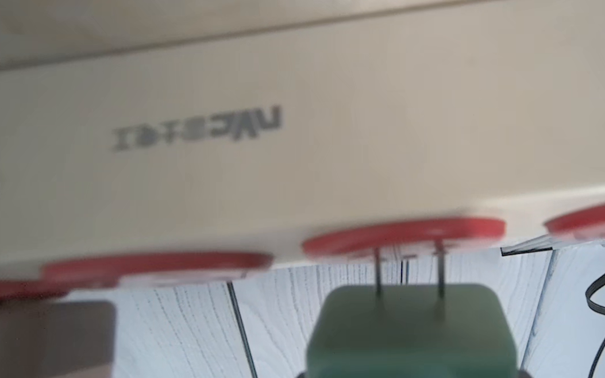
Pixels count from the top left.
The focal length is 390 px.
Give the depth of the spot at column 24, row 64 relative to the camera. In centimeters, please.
7.2 cm
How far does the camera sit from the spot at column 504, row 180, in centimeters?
4.9 cm
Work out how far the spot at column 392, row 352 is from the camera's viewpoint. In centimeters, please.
7.3 cm
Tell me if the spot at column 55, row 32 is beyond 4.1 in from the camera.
No
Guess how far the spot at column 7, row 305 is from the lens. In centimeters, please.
9.3 cm
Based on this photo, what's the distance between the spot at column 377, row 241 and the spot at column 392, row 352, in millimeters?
23 mm
